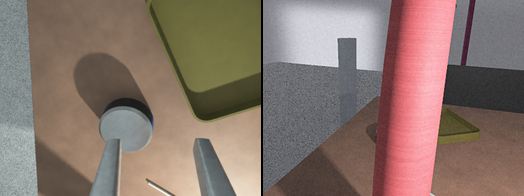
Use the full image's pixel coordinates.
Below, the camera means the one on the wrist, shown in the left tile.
(1) How far ahead, along the approach direction, is the can from the gripper fingers (centimetres)?
Solution: 17.3 centimetres.
(2) Right or left: which way to slide the gripper toward the can?
Solution: Left.
